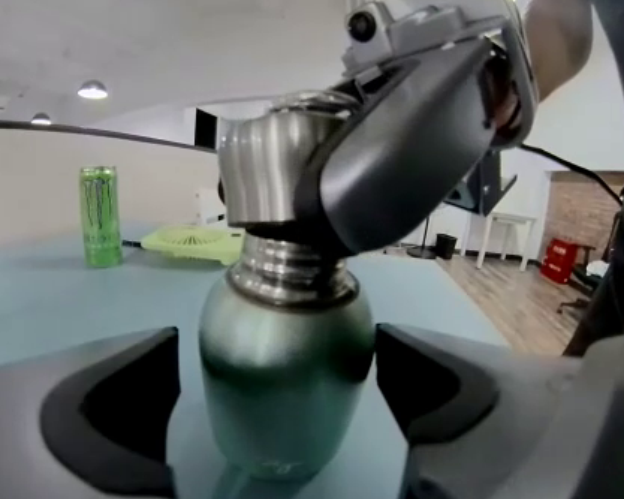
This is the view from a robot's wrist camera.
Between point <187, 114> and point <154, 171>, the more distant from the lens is point <187, 114>.
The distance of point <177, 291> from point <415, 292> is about 30 centimetres.
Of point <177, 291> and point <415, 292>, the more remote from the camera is point <415, 292>.
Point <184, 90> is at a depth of 297 centimetres.
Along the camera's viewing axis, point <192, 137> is 351 centimetres out.
